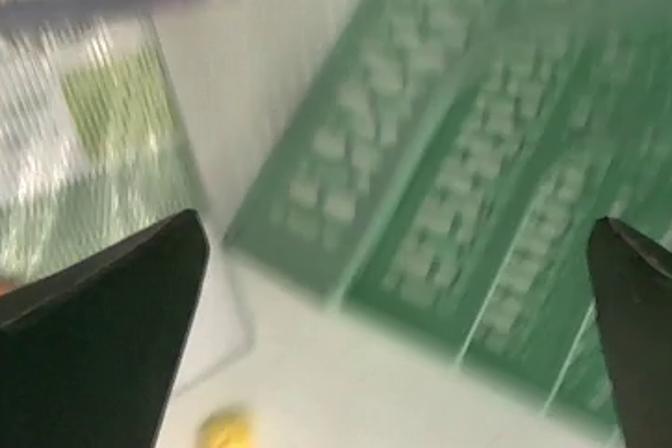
How big is the sideways gap from the hand to the yellow marker at (225, 439), and which way?

Left 3.4 inches

How far to go forward till I'm level with the yellow marker at (225, 439)?

1.1 inches

